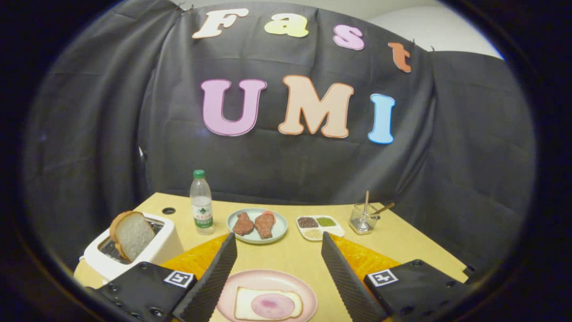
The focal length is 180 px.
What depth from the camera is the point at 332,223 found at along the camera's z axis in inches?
24.14

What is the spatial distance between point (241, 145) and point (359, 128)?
1.989 ft

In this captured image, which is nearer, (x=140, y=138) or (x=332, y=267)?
(x=332, y=267)

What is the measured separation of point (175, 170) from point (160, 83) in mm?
546

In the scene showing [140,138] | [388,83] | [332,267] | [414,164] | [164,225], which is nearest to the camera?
[332,267]

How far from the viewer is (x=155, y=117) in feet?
2.264

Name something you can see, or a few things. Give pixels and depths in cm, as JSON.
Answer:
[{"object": "bottle", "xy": [201, 202], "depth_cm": 43.8}, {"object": "square black-and-white marker tag", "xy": [178, 278], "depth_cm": 5.5}]

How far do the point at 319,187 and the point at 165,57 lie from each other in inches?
47.83

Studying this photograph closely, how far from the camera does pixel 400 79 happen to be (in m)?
0.815

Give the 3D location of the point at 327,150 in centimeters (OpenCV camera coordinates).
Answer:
(20.8, -6.2, 85.6)

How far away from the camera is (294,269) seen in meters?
0.374

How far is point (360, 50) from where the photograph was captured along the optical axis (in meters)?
0.753

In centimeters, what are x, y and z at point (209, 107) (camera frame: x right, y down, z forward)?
(-36.2, -29.4, 74.3)

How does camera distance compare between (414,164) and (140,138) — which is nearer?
(140,138)

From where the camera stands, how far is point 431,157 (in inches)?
34.85

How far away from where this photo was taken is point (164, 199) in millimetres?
647

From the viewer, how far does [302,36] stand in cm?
69.7

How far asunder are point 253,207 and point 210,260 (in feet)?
2.148
